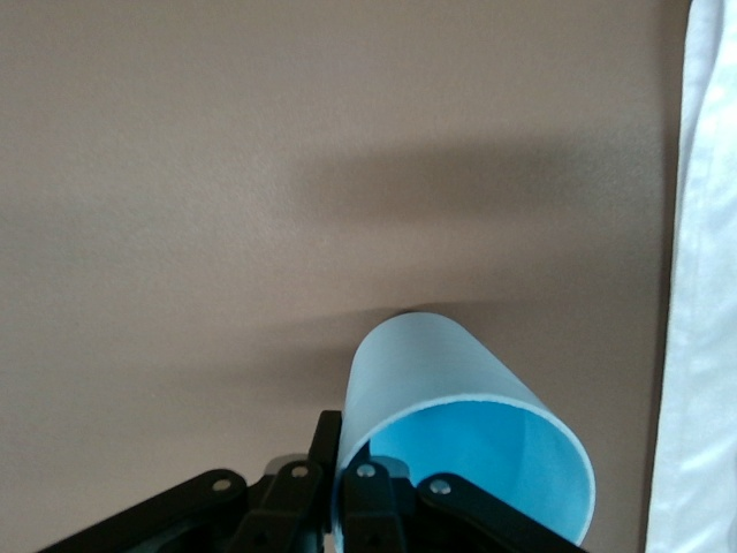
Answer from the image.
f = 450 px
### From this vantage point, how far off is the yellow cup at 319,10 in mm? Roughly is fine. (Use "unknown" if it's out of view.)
unknown

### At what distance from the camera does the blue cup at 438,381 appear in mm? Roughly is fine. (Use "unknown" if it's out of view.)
123

